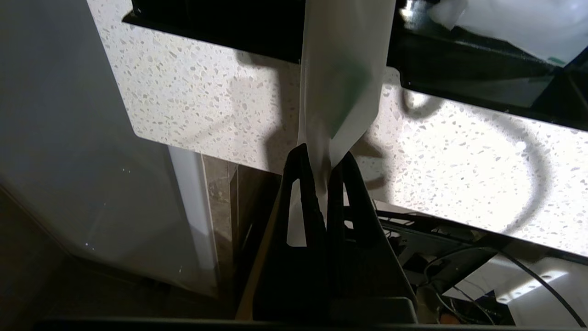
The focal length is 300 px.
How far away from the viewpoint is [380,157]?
0.738 feet

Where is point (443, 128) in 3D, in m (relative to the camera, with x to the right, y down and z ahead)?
(0.099, -0.026, 0.194)

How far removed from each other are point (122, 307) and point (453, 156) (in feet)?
4.558

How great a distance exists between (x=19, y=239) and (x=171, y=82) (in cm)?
123.4

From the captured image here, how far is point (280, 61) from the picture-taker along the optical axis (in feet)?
0.616

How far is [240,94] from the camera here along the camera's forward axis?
21.2 cm

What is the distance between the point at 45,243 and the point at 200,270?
2.156 ft

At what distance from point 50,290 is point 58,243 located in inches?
7.43

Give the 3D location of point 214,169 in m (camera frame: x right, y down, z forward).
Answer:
(-0.155, 0.002, 0.600)

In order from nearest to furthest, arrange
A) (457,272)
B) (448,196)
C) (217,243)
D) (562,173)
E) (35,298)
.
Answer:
(562,173) < (448,196) < (457,272) < (217,243) < (35,298)

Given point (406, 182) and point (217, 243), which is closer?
point (406, 182)

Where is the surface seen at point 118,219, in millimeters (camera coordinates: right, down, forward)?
(-525, 152, 901)

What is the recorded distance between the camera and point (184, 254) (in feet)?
3.189

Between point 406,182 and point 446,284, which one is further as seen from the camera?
point 446,284

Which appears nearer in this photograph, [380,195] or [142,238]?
[380,195]

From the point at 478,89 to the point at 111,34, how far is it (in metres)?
0.224

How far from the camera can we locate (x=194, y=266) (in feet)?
3.339

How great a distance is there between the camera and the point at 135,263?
1.161m

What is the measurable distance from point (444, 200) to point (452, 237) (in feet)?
0.573

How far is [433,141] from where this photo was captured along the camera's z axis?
0.667 feet

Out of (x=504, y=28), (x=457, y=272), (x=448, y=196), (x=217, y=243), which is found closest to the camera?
(x=504, y=28)

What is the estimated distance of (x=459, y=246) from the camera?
0.382 meters

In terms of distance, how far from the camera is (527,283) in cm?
40.4
